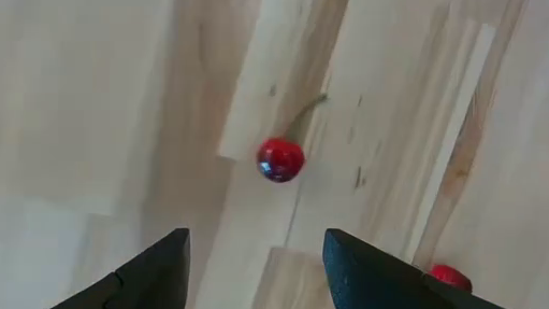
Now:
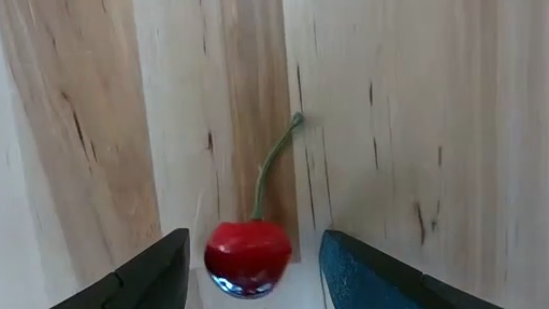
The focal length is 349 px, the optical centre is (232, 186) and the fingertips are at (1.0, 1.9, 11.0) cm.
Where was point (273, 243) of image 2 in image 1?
[293, 152]
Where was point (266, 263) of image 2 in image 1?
[290, 163]
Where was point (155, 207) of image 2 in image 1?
[229, 116]
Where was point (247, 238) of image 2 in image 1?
[282, 146]
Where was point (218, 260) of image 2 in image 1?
[264, 155]
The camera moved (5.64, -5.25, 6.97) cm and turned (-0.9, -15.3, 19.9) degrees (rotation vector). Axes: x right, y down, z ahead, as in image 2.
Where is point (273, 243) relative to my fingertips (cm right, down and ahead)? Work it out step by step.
Match in image 1: (293, 152)
Lens distortion: small
Corrected for the turn = (293, 152) rotated by (0.9, 15.3, -19.9) degrees = (376, 106)
Disparity in y = 106 - 243 = -137 px
Pixels from centre = 106 - 186 = -80 px
Depth = (focal length · move down - pixels from centre · move ahead) / disparity = (349 · (-5.25) - (-80) · 6.97) / (-137) = (-1832.25 - (-557.6)) / (-137) = -1274.65 / (-137) = 9.3 cm
Right of the camera = (x - centre x) · depth / focal length = (273 - 232) · 9.3 / 349 = 1.1 cm
Down from the camera = (y - centre y) · depth / focal length = (243 - 186) · 9.3 / 349 = 1.5 cm
Offset = (right, down, depth) - fingertips = (1.1, 1.5, 9.3) - (1.0, 1.9, 11.0) = (0.1, -0.4, -1.7) cm
If I closed now, would that point be between the fingertips? yes
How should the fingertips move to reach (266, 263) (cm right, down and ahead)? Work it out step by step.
Match in image 1: (290, 163)
Lens distortion: small
Corrected for the turn = (290, 163) rotated by (0.9, 15.3, -19.9) degrees = (377, 119)
Disparity in y = 119 - 263 = -144 px
Pixels from centre = 119 - 186 = -67 px
Depth = (focal length · move down - pixels from centre · move ahead) / disparity = (349 · (-5.25) - (-67) · 6.97) / (-144) = (-1832.25 - (-466.99)) / (-144) = -1365.26 / (-144) = 9.5 cm
Right of the camera = (x - centre x) · depth / focal length = (266 - 232) · 9.5 / 349 = 0.9 cm
Down from the camera = (y - centre y) · depth / focal length = (263 - 186) · 9.5 / 349 = 2.1 cm
Offset = (right, down, depth) - fingertips = (0.9, 2.1, 9.5) - (1.0, 1.9, 11.0) = (-0.1, 0.2, -1.5) cm
If I closed now, would that point be between the fingertips? yes
